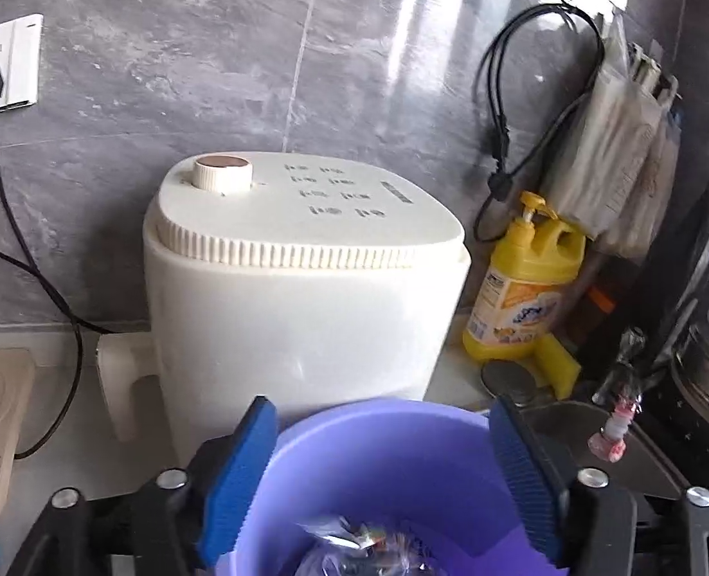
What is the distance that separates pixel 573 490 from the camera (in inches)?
2.66

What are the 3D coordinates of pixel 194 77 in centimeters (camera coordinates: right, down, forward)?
(-14.7, -19.1, 30.2)

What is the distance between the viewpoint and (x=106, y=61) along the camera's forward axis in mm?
260

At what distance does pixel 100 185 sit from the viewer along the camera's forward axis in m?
0.32

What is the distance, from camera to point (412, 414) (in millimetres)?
221

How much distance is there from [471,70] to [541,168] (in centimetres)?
16.6

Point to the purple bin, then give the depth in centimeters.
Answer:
[317, 442], 19.9 centimeters

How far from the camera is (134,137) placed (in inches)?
12.18

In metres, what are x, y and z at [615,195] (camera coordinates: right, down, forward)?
(0.335, -0.123, 0.421)

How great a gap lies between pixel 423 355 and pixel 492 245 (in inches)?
12.14

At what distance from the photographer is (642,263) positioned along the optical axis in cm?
50.0

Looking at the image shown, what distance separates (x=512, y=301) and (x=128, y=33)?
1.705 ft

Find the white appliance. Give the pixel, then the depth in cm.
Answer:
(305, 301), 18.2 cm

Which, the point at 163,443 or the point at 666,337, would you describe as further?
the point at 666,337

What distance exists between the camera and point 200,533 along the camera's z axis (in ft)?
0.21

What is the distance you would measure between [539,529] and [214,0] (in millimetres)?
404

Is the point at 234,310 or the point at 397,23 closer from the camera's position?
the point at 234,310

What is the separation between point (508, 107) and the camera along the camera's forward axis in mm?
408

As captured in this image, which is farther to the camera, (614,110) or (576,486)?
(614,110)
